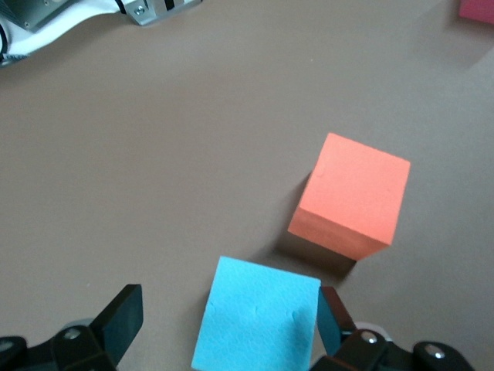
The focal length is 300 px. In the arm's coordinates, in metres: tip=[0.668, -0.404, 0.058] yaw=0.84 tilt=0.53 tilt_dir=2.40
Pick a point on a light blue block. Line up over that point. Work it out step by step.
Light blue block: pixel (258, 328)
Going straight down, the gripper lands at: (230, 302)
Gap right in the picture ≈ 0.015 m
Gap up in the picture ≈ -0.014 m
Picture right, in the arm's axes = (cos(yaw), sin(yaw)) = (cos(0.84), sin(0.84)) = (0.667, 0.745)
Picture up, in the arm's axes = (-sin(yaw), cos(yaw)) = (-0.745, 0.667)
Move = gap right × picture right + gap up × picture up = 0.015 × (0.667, 0.745) + (-0.014) × (-0.745, 0.667) = (0.020, 0.002) m
New position = tip + move = (0.668, -0.404) + (0.020, 0.002) = (0.688, -0.402) m
Distance to move = √(0.020² + 0.002²) = 0.02010 m
Lined up to begin with (within 0.02 m)? 0.02010 ≥ 0.02, so no
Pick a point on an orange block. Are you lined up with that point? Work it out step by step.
Orange block: pixel (347, 212)
Going straight down, the gripper lands at: (230, 302)
Gap right in the picture ≈ 0.073 m
Gap up in the picture ≈ 0.052 m
Picture right, in the arm's axes = (cos(yaw), sin(yaw)) = (cos(0.84), sin(0.84)) = (0.667, 0.745)
Picture up, in the arm's axes = (-sin(yaw), cos(yaw)) = (-0.745, 0.667)
Move = gap right × picture right + gap up × picture up = 0.073 × (0.667, 0.745) + 0.052 × (-0.745, 0.667) = (0.010, 0.089) m
New position = tip + move = (0.668, -0.404) + (0.010, 0.089) = (0.678, -0.315) m
Distance to move = √(0.010² + 0.089²) = 0.090 m
Lined up (within 0.02 m)? 0.090 ≥ 0.02, so no
